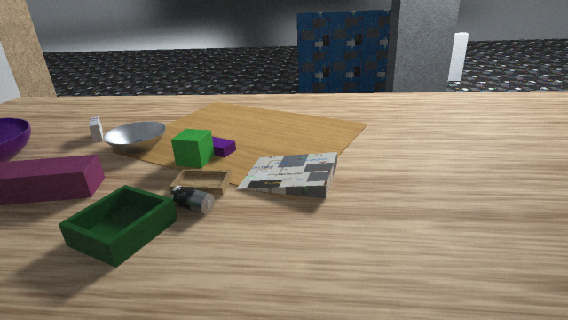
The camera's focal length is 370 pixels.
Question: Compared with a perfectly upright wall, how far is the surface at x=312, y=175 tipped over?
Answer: 81 deg.

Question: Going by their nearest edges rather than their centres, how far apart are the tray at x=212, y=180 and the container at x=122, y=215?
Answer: 4 cm.

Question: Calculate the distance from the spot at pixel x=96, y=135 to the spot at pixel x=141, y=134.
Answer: 8 cm.

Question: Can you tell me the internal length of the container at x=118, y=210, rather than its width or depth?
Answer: 8 cm.

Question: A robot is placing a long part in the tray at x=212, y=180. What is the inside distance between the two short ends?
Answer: 6 cm.

